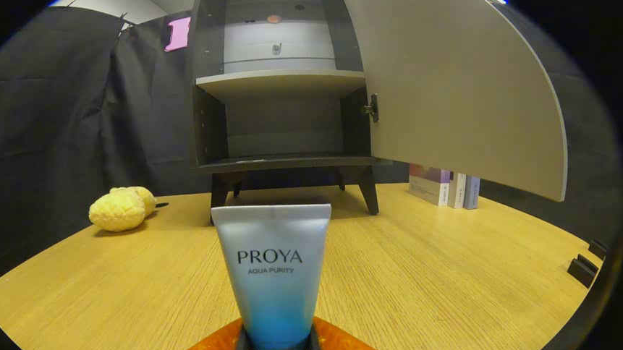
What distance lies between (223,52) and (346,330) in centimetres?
83.2

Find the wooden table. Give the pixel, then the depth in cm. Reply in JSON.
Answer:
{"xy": [428, 288], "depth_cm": 19.7}

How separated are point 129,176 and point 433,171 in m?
1.06

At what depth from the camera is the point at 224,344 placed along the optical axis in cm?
8.3

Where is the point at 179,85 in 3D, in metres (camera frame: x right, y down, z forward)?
(-0.516, -0.454, 0.808)

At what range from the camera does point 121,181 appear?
0.76 metres

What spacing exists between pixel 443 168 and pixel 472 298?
0.541 feet

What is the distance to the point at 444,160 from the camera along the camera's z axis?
245mm

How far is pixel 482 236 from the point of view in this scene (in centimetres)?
32.7

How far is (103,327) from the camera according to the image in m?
0.10

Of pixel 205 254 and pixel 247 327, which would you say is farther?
pixel 205 254

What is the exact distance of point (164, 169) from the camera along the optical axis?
0.78 m

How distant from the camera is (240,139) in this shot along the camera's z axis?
65.4cm

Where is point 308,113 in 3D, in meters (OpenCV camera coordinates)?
(-0.004, -0.207, 0.670)

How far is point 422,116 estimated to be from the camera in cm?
27.7

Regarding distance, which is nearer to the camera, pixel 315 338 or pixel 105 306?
pixel 315 338

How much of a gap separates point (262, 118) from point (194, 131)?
305 millimetres

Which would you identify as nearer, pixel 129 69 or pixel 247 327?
pixel 247 327
